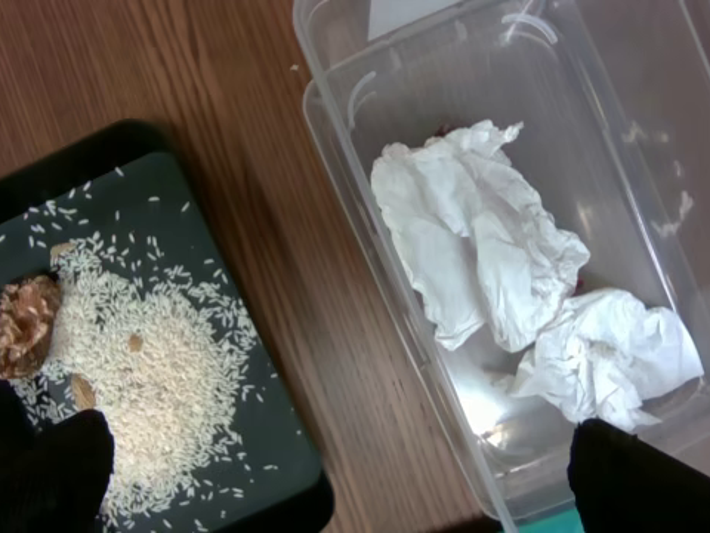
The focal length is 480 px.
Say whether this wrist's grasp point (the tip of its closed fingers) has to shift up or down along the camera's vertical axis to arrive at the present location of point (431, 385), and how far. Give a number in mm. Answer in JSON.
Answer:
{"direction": "down", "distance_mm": 47}

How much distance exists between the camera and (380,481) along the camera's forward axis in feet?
1.081

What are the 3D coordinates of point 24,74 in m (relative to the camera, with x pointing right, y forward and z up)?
(-0.221, 0.313, 0.128)

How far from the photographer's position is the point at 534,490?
330 mm

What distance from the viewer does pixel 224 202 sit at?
0.319m

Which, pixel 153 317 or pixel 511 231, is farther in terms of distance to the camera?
pixel 153 317

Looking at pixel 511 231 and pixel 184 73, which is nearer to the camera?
pixel 511 231

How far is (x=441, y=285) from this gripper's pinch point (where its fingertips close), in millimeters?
210

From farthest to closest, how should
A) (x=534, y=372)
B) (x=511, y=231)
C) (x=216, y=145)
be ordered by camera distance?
(x=216, y=145), (x=534, y=372), (x=511, y=231)

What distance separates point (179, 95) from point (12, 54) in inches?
4.54

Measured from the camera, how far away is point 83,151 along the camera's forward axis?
0.283 meters

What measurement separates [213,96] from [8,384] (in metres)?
0.237

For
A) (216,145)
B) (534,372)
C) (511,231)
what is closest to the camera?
(511,231)

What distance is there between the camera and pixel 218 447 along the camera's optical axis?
1.052 feet

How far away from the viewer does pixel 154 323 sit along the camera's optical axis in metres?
0.316

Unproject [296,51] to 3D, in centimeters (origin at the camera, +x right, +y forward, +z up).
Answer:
(-3.9, 31.8, 14.3)

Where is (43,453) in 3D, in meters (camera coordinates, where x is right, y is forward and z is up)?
(-0.049, 0.073, -0.029)

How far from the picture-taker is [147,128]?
28.5 centimetres

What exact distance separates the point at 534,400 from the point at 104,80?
0.361 m

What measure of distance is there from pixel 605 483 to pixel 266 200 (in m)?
0.270

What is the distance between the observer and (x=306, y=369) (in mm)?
325

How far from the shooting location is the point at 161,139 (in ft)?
0.976

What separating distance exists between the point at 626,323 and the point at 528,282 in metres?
0.084

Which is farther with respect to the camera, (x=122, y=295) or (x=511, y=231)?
(x=122, y=295)

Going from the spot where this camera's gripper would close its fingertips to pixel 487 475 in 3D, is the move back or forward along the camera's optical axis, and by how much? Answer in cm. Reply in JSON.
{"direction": "forward", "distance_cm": 14.9}

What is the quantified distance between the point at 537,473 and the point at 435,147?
235 millimetres

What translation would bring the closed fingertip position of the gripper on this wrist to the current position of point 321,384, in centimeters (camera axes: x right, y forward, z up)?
(-2.0, 23.1, -4.6)
